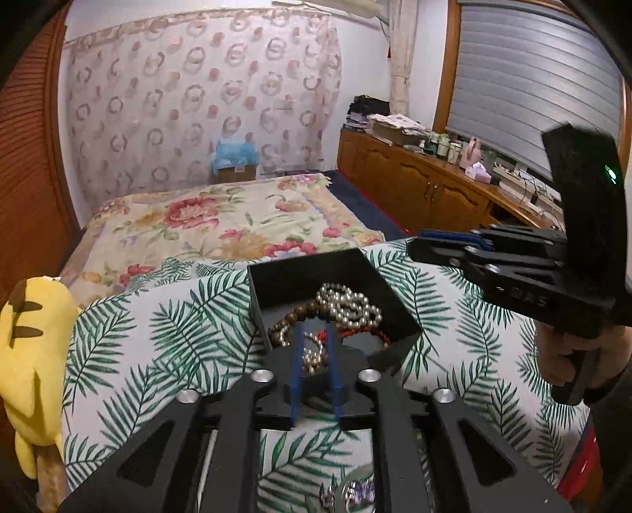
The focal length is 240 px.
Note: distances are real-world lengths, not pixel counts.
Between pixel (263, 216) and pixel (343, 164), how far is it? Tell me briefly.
Roughly 1438 millimeters.

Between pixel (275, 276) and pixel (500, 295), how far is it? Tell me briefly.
Roughly 207 millimeters.

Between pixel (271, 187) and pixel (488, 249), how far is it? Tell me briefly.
Roughly 1221 millimeters.

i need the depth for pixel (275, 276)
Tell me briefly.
About 252 millimeters.

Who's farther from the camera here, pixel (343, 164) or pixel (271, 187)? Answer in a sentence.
The more distant is pixel (343, 164).

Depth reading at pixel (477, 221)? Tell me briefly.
1110 millimeters, roughly.

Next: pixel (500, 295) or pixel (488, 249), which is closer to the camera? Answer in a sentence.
Pixel (500, 295) is closest.

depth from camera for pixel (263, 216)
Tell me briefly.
Somewhere near 1011 millimeters.

